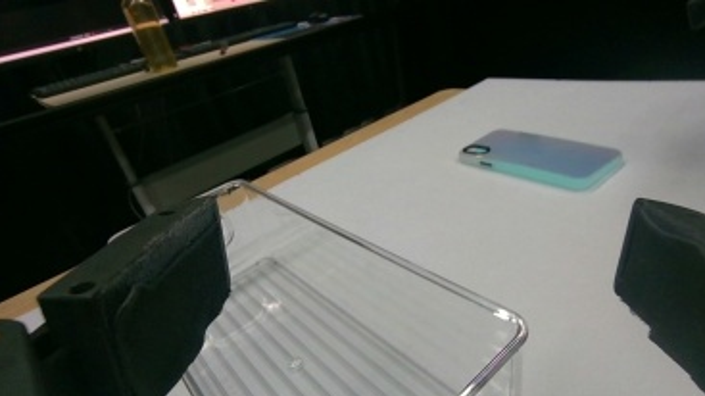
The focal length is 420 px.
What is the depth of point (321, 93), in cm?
235.8
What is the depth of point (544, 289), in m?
0.260
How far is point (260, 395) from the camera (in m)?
0.230
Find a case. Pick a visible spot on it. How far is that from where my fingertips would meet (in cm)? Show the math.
Where the fingertips would meet: pixel (429, 254), depth: about 11.2 cm
Case: pixel (540, 160), depth: about 39.0 cm
Forward = object depth - fingertip depth = 39.0 - 11.2 = 27.8 cm
Right of the fingertips: about 13.1 cm
Down from the fingertips: about -7.2 cm
Straight-line distance = sqrt(forward^2 + right^2 + down^2) = sqrt(27.8^2 + 13.1^2 + (-7.2)^2) = 31.6 cm
